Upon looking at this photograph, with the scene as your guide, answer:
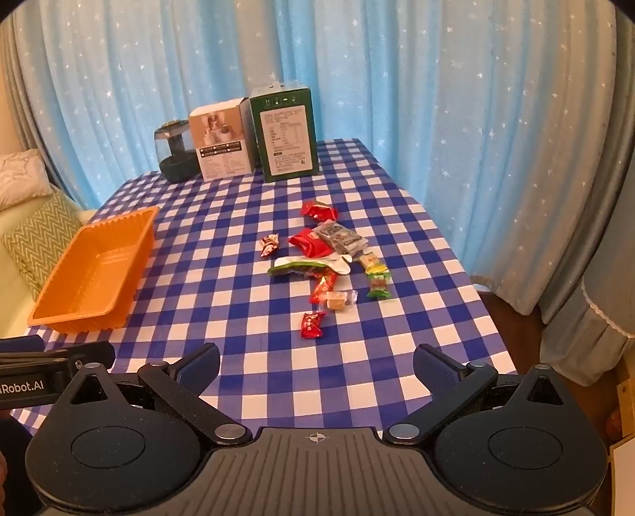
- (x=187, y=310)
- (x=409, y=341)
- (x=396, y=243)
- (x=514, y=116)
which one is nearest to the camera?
(x=409, y=341)

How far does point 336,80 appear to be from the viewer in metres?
0.732

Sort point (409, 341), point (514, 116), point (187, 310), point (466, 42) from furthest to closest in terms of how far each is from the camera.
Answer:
1. point (514, 116)
2. point (466, 42)
3. point (187, 310)
4. point (409, 341)

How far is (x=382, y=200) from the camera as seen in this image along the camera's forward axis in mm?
549

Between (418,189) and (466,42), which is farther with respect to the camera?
(418,189)

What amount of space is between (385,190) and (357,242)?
0.193 metres

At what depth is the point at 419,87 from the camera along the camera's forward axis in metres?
0.719

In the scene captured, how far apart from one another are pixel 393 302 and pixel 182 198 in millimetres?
555

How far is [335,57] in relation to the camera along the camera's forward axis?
68.1cm

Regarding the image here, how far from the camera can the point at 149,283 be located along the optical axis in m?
0.445

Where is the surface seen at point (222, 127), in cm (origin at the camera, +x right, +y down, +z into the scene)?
(-22.5, -35.3, 62.5)

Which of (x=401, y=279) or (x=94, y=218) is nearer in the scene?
(x=401, y=279)

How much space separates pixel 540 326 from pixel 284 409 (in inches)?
55.06

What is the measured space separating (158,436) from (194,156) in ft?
2.681

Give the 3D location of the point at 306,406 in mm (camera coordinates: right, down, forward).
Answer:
(-10, 134, 284)

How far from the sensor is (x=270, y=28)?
24.03 inches

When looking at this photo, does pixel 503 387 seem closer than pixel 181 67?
Yes

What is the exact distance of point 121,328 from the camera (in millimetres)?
377

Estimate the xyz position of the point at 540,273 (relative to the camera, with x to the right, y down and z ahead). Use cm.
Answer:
(96.0, -0.7, 101.4)

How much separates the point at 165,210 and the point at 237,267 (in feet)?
1.028

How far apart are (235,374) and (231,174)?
551 millimetres

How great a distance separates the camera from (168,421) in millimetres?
56

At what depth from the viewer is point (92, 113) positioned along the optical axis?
35.49 inches
